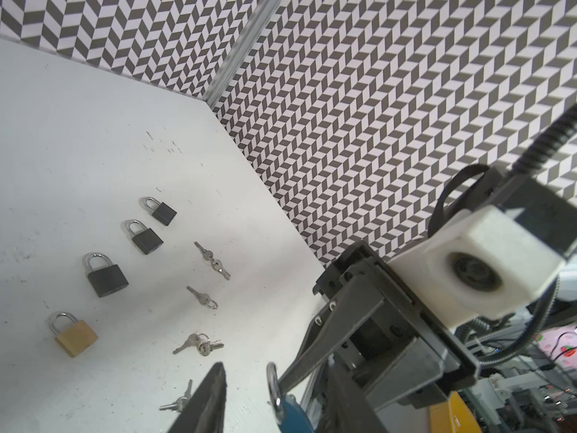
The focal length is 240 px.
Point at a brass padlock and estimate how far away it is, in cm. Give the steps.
Position in the image: (76, 337)
Opposite edges: (54, 313), (85, 348)
Size in pixels = √((85 - 54)² + (348 - 313)²) = 47 px
True size ≈ 4.5 cm
Distance = focal length × true size / size in pixels = 240 × 4.5 / 47 = 23.0 cm
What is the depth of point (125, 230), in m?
0.340
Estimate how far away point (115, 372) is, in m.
0.248
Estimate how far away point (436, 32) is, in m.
0.546
